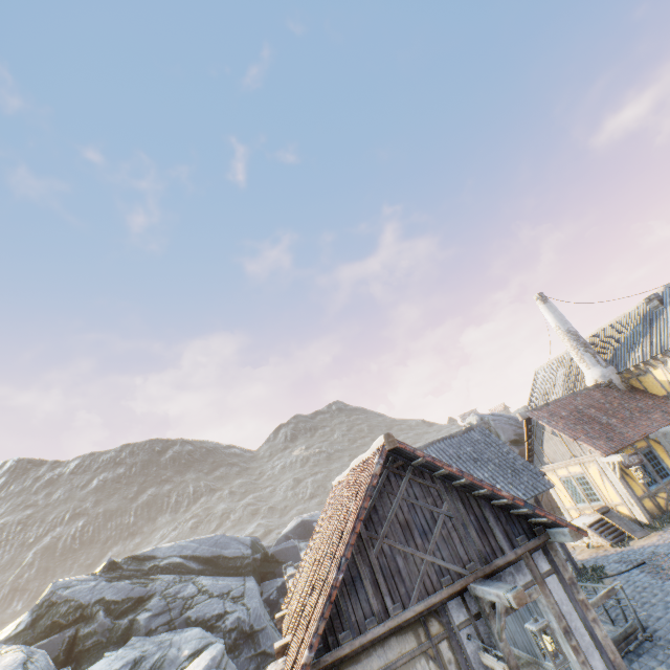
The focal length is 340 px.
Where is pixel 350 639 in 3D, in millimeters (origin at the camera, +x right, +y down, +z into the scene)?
(263, 5266, 5801)

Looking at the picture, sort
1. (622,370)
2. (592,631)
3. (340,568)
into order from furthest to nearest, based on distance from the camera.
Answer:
(622,370)
(592,631)
(340,568)

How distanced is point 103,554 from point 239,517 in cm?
2915

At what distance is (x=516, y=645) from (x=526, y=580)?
14.0 ft

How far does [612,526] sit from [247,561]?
2069cm

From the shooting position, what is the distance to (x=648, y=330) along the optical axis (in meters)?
18.1

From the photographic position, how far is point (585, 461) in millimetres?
15281

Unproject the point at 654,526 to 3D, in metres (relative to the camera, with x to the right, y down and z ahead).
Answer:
(12.61, 7.53, 13.21)

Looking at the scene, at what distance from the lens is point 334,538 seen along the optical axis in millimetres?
7422

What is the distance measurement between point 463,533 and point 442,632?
173cm

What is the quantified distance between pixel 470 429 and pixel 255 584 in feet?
50.4

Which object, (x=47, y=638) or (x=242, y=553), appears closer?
(x=47, y=638)

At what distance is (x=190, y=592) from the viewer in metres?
18.7

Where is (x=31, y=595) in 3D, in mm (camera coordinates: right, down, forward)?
(-53066, 45550, 58656)

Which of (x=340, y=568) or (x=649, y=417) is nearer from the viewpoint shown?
(x=340, y=568)

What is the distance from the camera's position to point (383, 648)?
238 inches

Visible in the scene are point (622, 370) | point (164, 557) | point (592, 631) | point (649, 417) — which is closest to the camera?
point (592, 631)

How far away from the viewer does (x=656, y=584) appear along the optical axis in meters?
9.73

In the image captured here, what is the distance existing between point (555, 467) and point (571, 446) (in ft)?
5.74

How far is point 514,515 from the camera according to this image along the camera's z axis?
7.24 meters

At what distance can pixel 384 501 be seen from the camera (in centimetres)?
703

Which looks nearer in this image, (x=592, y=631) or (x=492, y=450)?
(x=592, y=631)

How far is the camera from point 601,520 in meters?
14.5
